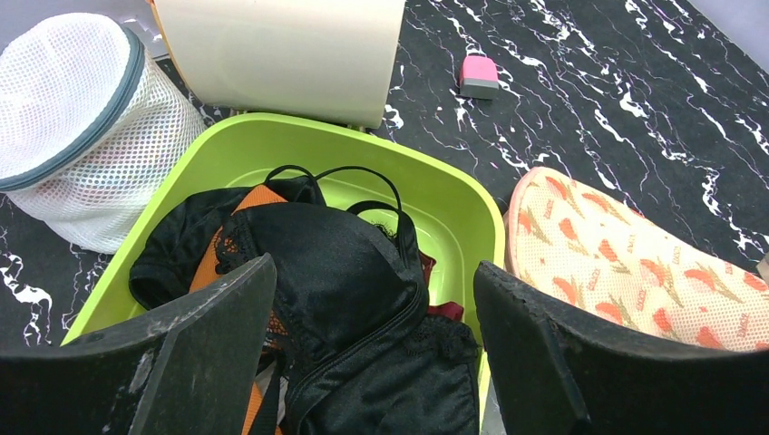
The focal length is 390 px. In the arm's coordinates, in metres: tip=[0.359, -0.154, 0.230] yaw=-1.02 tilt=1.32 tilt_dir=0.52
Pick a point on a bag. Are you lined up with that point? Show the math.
Bag: pixel (102, 124)
Where the gripper would land if lowered straight down: (356, 320)
Offset right in the image ≈ -0.175 m
Offset up in the image ≈ 0.122 m
Image right, in the arm's axes = (cos(yaw), sin(yaw)) = (cos(-1.02), sin(-1.02)) = (0.523, -0.852)
Image up, in the arm's axes = (-sin(yaw), cos(yaw)) = (0.852, 0.523)
Move = offset right * image right + offset up * image up = -0.175 * (0.523, -0.852) + 0.122 * (0.852, 0.523) = (0.012, 0.213) m
New position = tip + move = (0.359, -0.154) + (0.012, 0.213) = (0.371, 0.059) m
Distance to move = sqrt(0.012^2 + 0.213^2) = 0.213 m
Lined up (within 0.02 m)? 0.213 >= 0.02, so no
